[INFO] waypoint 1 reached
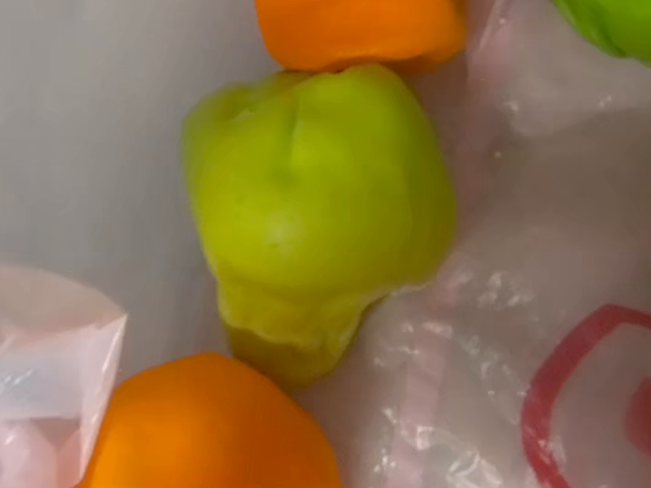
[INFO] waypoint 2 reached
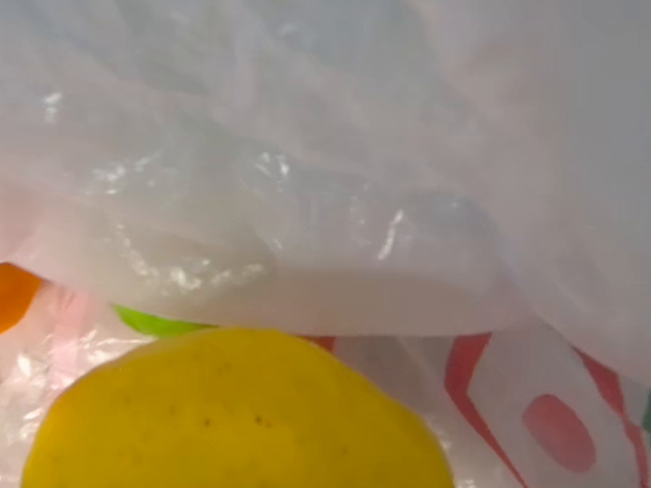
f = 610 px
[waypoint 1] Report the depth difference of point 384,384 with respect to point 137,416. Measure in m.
Along the viewing axis, point 384,384 lies beyond point 137,416 by 0.058 m.
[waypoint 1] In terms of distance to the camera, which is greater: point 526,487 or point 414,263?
Between point 414,263 and point 526,487, the one that lies farther from the camera is point 526,487.
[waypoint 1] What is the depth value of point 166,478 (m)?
Seen from the camera, point 166,478 lies at a depth of 0.126 m.
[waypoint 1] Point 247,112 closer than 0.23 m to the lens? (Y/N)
Y
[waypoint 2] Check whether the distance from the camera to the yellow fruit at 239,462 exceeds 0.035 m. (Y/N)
Y
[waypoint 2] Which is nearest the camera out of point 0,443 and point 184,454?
Of the two, point 0,443 and point 184,454, the one nearest the camera is point 184,454.
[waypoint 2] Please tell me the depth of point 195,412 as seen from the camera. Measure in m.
Relative to the camera, point 195,412 sits at a depth of 0.076 m.
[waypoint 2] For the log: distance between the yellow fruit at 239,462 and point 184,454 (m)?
Measured point to point, the yellow fruit at 239,462 and point 184,454 are 0.006 m apart.
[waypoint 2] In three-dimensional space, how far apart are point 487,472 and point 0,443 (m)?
Straight-line distance, point 487,472 to point 0,443: 0.155 m.
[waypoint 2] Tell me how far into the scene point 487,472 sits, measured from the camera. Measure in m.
The distance from the camera to point 487,472 is 0.200 m.
